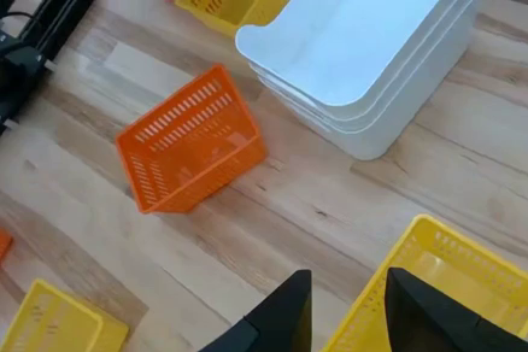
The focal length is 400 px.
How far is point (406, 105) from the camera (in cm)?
37.7
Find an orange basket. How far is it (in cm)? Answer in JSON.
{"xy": [192, 145], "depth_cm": 47.9}
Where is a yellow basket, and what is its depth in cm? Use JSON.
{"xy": [484, 282], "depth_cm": 34.0}
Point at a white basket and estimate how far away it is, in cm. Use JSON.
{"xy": [365, 142], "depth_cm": 37.1}
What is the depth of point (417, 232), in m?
0.329
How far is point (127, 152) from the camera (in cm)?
44.6
